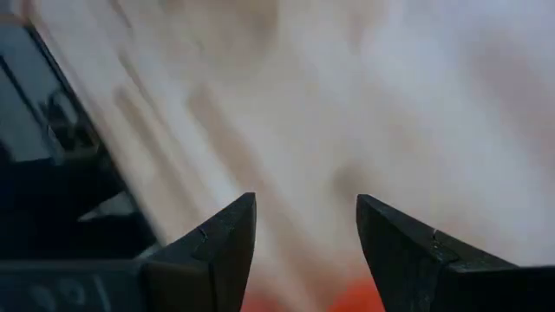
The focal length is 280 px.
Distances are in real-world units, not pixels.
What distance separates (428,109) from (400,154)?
4.2 cm

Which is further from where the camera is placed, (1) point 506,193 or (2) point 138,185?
(2) point 138,185

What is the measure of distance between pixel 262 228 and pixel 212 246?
0.823 ft

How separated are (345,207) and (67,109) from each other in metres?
0.404

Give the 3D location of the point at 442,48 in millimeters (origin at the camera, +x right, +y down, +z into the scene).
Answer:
(123, -83, 212)

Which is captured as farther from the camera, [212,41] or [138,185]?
[138,185]

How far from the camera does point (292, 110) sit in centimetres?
27.1

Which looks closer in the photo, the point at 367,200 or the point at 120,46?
the point at 367,200

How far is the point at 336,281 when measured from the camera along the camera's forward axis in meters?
0.283

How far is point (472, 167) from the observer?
0.218 meters

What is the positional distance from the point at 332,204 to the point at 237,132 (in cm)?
12.5

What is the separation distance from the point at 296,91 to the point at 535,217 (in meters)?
0.213

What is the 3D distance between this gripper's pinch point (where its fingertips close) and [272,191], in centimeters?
18.9

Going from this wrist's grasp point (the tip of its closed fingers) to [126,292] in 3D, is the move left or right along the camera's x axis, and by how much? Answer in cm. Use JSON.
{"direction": "left", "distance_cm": 3.0}

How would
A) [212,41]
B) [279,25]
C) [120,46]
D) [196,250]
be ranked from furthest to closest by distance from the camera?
[120,46], [212,41], [279,25], [196,250]

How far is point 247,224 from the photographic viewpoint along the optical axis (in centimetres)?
8.7

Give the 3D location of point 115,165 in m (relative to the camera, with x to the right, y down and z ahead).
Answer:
(-0.234, 0.011, 0.397)

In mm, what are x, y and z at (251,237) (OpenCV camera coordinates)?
(-10, 26, 94)

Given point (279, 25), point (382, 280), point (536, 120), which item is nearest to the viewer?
point (382, 280)

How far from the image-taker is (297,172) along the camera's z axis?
11.04 inches

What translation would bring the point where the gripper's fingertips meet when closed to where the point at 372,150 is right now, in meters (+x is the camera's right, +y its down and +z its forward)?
(0.070, -0.026, 0.137)

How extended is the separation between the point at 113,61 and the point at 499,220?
455 mm

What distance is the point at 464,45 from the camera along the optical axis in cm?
20.6

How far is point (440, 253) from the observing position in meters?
0.062

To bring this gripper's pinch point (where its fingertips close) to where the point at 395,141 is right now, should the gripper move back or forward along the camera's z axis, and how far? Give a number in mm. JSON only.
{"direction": "forward", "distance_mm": 129}

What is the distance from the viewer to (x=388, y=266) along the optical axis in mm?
79

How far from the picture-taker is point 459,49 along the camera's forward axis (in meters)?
0.208
